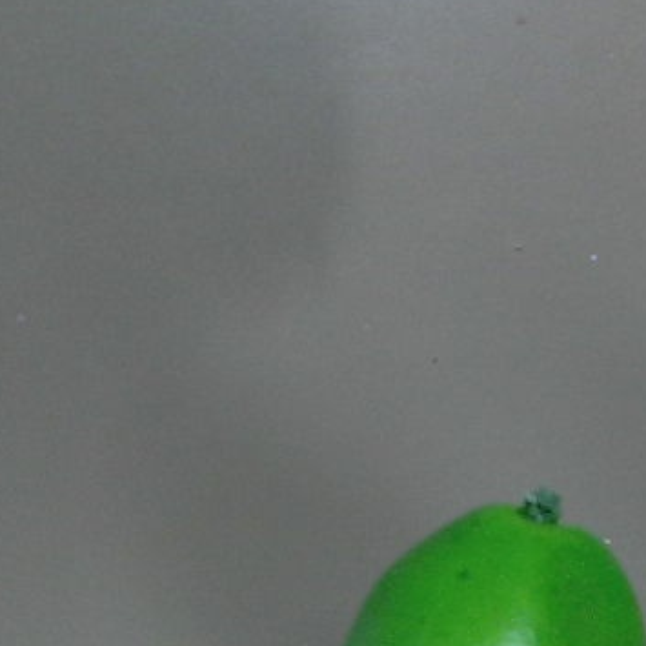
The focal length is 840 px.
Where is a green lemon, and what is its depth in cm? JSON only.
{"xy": [501, 630], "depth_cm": 13.4}
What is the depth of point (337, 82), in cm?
34.8
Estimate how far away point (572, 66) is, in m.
0.355
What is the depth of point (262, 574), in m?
0.356
